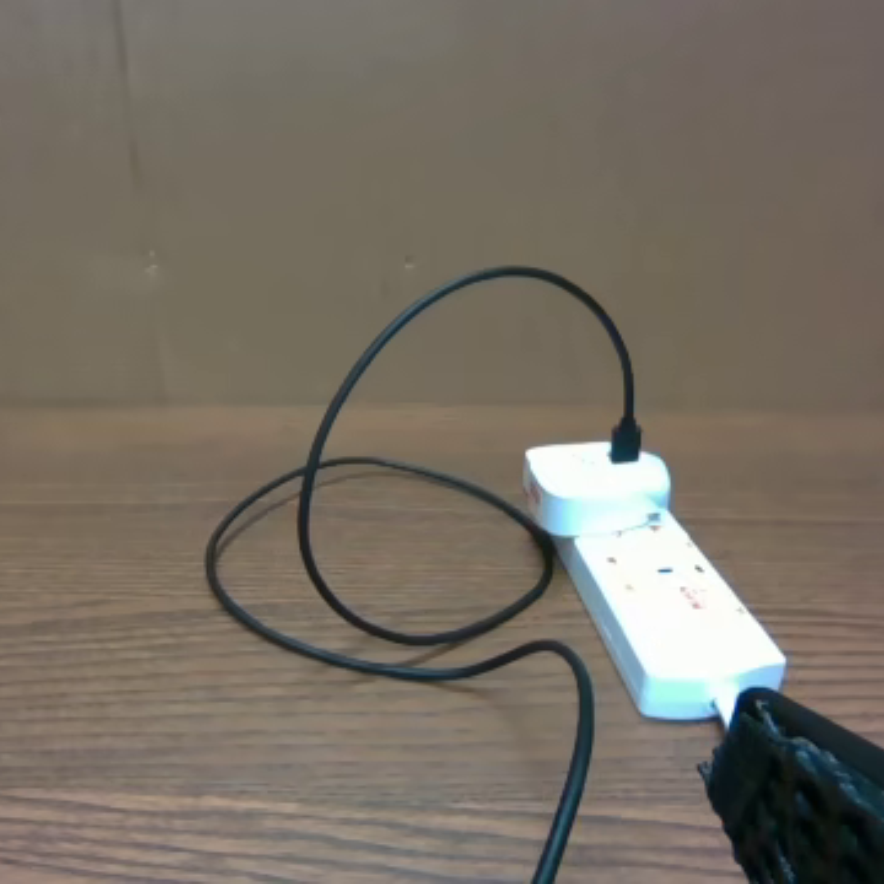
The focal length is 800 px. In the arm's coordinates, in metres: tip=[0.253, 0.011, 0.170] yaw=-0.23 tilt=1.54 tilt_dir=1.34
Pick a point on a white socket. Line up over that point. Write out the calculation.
White socket: pixel (656, 585)
Where the gripper would land: below the picture
Gap right in the picture ≈ 0.144 m
Gap up in the picture ≈ 0.233 m
Picture right, in the arm's axes = (cos(yaw), sin(yaw)) = (cos(-0.23), sin(-0.23)) = (0.974, -0.228)
Picture up, in the arm's axes = (-sin(yaw), cos(yaw)) = (0.228, 0.974)
Move = gap right × picture right + gap up × picture up = 0.144 × (0.974, -0.228) + 0.233 × (0.228, 0.974) = (0.193, 0.194) m
Goal = tip + move = (0.253, 0.011) + (0.193, 0.194) = (0.446, 0.205) m
Distance to move = √(0.193² + 0.194²) = 0.274 m
Lined up already (within 0.02 m)? 0.274 ≥ 0.02, so no
